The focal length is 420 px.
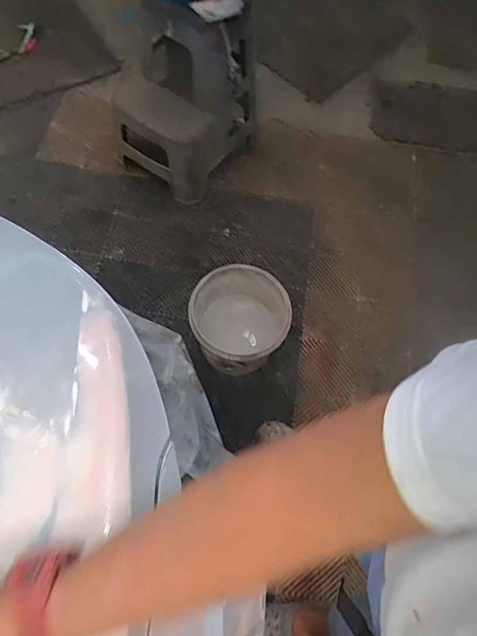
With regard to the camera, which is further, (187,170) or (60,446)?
(187,170)

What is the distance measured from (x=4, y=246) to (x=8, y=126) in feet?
4.83

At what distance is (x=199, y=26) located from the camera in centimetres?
123.8

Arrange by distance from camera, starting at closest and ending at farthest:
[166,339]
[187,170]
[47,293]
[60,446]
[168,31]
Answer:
1. [60,446]
2. [47,293]
3. [166,339]
4. [168,31]
5. [187,170]

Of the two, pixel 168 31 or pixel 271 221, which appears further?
pixel 271 221

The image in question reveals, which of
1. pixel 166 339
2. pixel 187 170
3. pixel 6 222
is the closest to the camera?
pixel 6 222

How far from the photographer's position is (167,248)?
1650mm

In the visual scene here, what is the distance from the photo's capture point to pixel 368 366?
4.912 feet

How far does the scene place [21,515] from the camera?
0.49 m

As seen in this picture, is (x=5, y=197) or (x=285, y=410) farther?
(x=5, y=197)

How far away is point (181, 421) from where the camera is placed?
2.805 feet

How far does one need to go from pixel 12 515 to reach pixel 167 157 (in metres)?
1.35

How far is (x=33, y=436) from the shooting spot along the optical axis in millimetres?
532

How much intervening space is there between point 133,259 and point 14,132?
0.86 m

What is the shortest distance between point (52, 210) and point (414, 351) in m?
1.49

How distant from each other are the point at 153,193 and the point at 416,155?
46.91 inches

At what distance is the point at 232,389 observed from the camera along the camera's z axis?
145.0 cm

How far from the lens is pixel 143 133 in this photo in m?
1.52

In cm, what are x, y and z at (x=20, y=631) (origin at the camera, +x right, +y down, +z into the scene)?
(-14.5, 20.9, 27.9)

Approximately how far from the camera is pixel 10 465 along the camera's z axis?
1.668ft

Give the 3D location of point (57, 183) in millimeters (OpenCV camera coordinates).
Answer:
(-732, -545, 1689)

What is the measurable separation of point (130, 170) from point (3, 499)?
1.51 m

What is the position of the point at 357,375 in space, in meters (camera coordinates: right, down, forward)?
(0.424, 0.203, 1.490)
